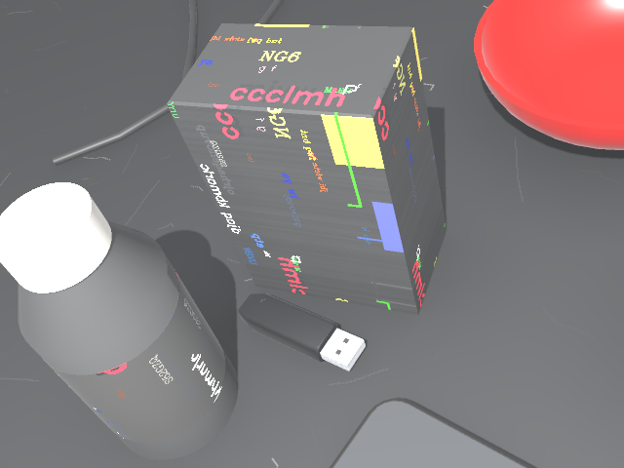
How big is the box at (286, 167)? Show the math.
True span ~ 8.6 cm
Edges: (197, 166), (436, 171)
Apparent span = sqrt((436 - 197)**2 + (171 - 166)**2) = 239 px
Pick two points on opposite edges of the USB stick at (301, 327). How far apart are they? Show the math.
True span ~ 1.5 cm
Edges: (292, 348), (309, 312)
Apparent span = sqrt((309 - 292)**2 + (348 - 312)**2) = 40 px
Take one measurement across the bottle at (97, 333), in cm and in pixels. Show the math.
True span ~ 4.7 cm
Edges: (56, 373), (171, 265)
Apparent span = sqrt((171 - 56)**2 + (373 - 265)**2) = 158 px
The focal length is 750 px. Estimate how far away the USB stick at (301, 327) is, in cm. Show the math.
Distance from the camera = focal length * true span / apparent span = 750 * 1.5 / 40 = 28.1 cm
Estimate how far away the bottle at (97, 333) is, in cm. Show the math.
Distance from the camera = focal length * true span / apparent span = 750 * 4.7 / 158 = 22.3 cm
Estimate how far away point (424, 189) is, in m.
0.268
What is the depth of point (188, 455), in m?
0.268
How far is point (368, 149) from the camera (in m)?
0.221
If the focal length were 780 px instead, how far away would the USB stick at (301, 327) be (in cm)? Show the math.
Distance from the camera = focal length * true span / apparent span = 780 * 1.5 / 40 = 29.2 cm
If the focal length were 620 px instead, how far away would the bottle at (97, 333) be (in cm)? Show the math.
Distance from the camera = focal length * true span / apparent span = 620 * 4.7 / 158 = 18.4 cm
